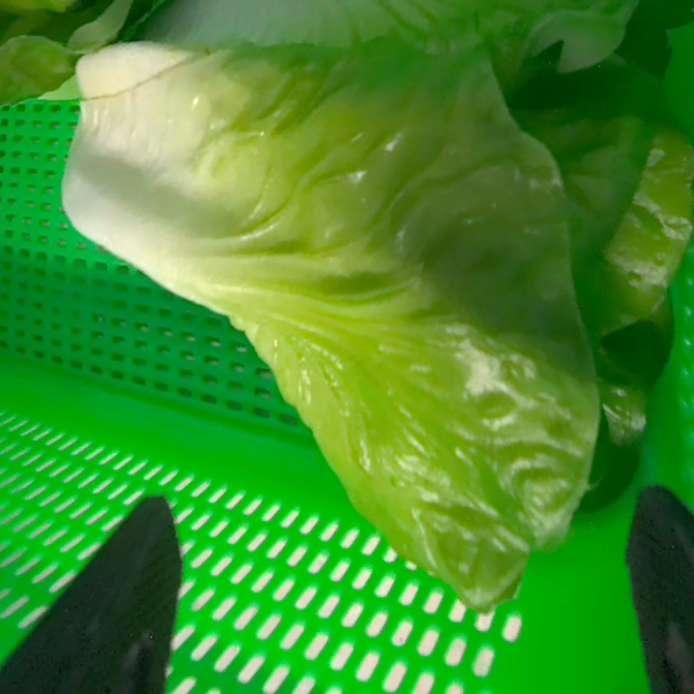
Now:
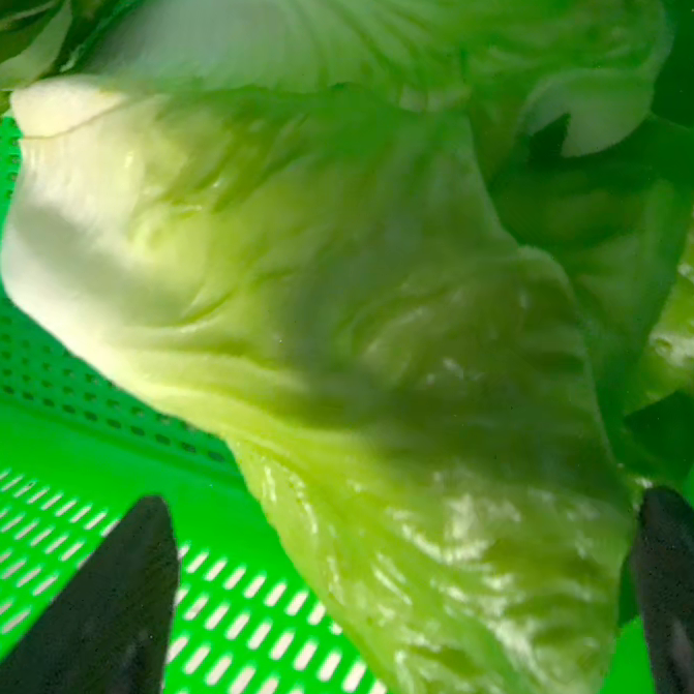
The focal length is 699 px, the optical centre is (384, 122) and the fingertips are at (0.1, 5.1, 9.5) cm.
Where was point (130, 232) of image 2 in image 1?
[194, 163]
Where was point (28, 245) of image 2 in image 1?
[94, 186]
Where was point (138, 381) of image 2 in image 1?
[200, 282]
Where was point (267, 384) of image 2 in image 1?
[314, 273]
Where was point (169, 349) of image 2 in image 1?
[229, 254]
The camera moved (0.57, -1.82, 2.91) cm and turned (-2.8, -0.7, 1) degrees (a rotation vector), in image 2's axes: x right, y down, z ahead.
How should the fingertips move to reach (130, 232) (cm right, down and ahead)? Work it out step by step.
Same point in image 1: (194, 163)
Lens distortion: small
With the camera's turn undone = (194, 163) rotated by (2.8, 0.7, -1) degrees = (204, 132)
Parallax in y = 132 - 232 = -100 px
Pixels from centre = 132 - 122 = 10 px
Depth = (focal length · move down - pixels from centre · move ahead) / parallax = (699 · (-1.82) - 10 · 2.91) / (-100) = (-1272.18 - 29.1) / (-100) = -1301.28 / (-100) = 13.0 cm
Right of the camera = (x - centre x) · depth / focal length = (130 - 384) · 13.0 / 699 = -4.7 cm
Down from the camera = (y - centre y) · depth / focal length = (232 - 122) · 13.0 / 699 = 2.0 cm
From the fingertips = (right, down, depth) - fingertips = (-4.7, 2.0, 13.0) - (0.1, 5.1, 9.5) = (-4.8, -3.1, 3.5) cm
Is that point where the fingertips would close? no
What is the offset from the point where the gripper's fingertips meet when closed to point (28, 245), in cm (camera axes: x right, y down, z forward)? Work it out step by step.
Same point in image 1: (94, 186)
Lens distortion: small
With the camera's turn undone = (94, 186) rotated by (2.8, 0.7, -1) degrees = (106, 156)
Parallax in y = 156 - 245 = -89 px
Pixels from centre = 156 - 122 = 34 px
Depth = (focal length · move down - pixels from centre · move ahead) / parallax = (699 · (-1.82) - 34 · 2.91) / (-89) = (-1272.18 - 98.94) / (-89) = -1371.12 / (-89) = 15.4 cm
Right of the camera ≈ -7.9 cm
Down from the camera ≈ 2.5 cm
From the fingertips = (right, down, depth) - fingertips = (-7.9, 2.5, 15.4) - (0.1, 5.1, 9.5) = (-8.0, -2.6, 5.9) cm
Is that point where the fingertips would close? no
